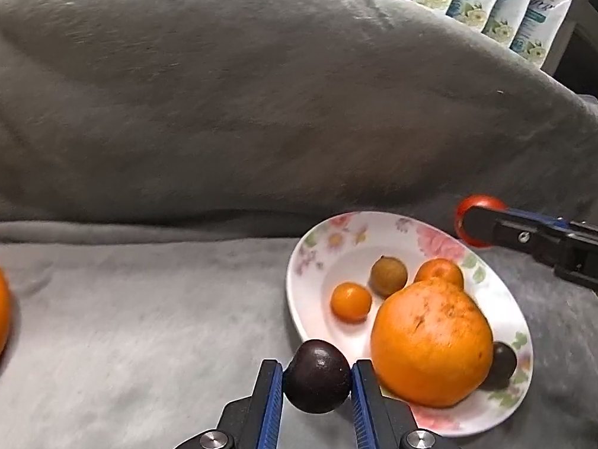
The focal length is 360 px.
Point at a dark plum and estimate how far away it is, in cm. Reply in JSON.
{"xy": [317, 375], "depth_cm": 11.2}
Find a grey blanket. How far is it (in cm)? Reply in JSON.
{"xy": [116, 334], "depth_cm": 18.2}
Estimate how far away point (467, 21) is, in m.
0.352
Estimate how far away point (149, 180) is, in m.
0.209
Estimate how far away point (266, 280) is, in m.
0.242
